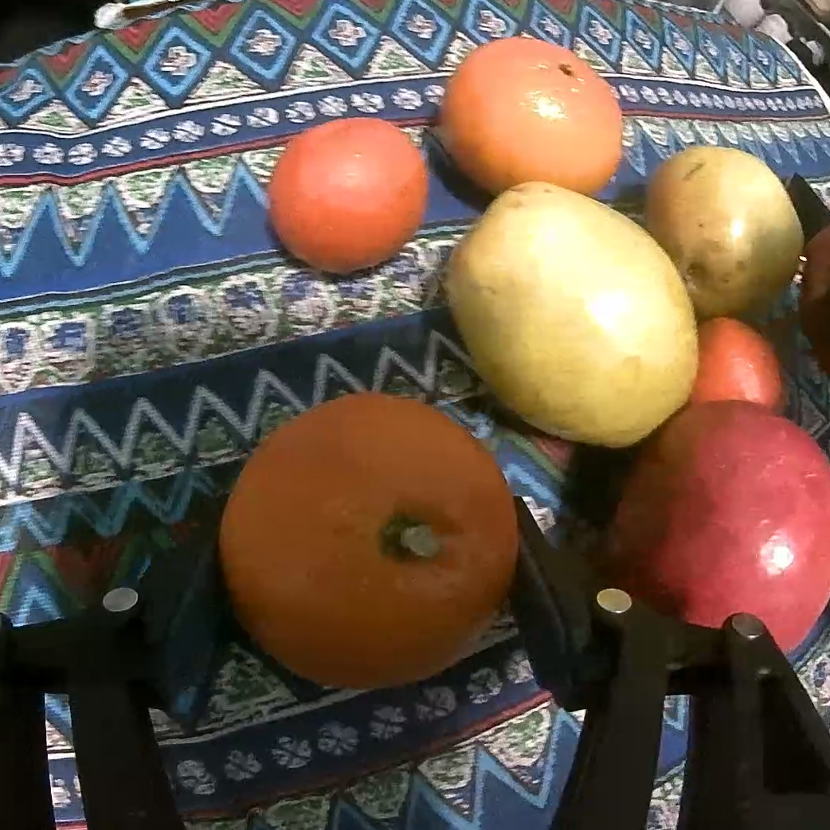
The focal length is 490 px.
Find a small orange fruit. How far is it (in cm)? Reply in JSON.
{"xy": [347, 182], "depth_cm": 11.8}
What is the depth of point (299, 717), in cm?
10.6
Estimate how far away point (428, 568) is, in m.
0.076
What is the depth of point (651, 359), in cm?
10.0
